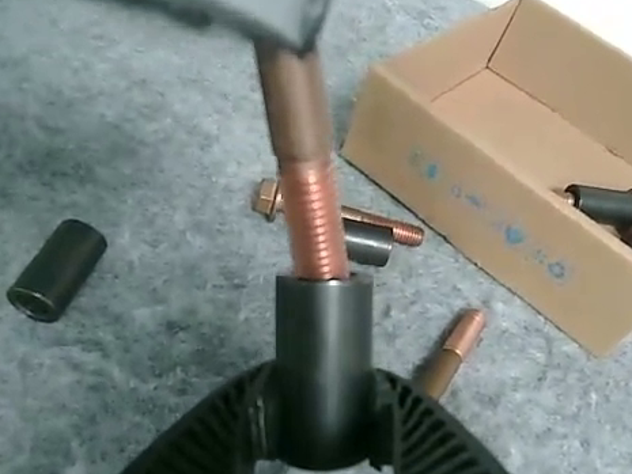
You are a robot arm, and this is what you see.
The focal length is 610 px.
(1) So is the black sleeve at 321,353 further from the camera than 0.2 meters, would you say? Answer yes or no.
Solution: No
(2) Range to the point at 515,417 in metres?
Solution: 0.223 meters
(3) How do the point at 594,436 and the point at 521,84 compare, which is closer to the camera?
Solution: The point at 594,436
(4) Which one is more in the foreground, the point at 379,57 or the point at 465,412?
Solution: The point at 465,412
